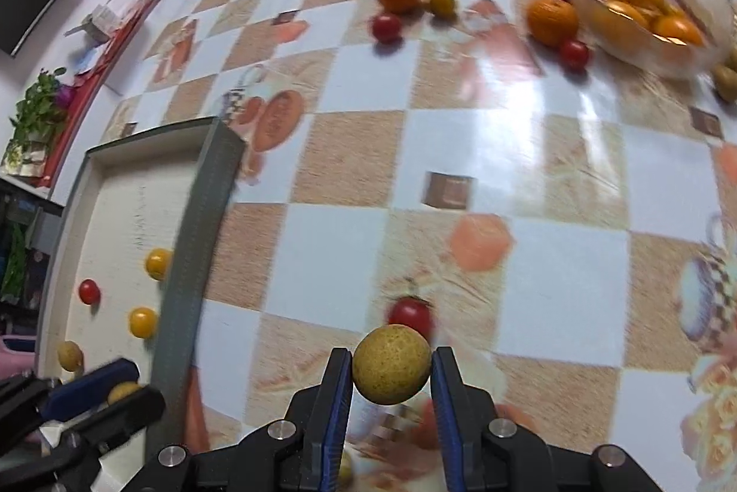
Judging by the image, how wide do you think the yellow-green round fruit at (393, 357) is? Reply in plain English.

Probably around 2.4 cm.

what is distance of the small yellow fruit at (158, 262) to the camera
Reply in plain English.

Around 20.8 cm.

Please determine how far apart the small yellow fruit at (158, 262) and the yellow-green round fruit at (393, 357) are. Reply in plain English.

I'd say 18.5 cm.

Compute the depth of the yellow-green round fruit at (393, 357) in camera coordinates. Reply in plain English.

Looks like 10.9 cm.

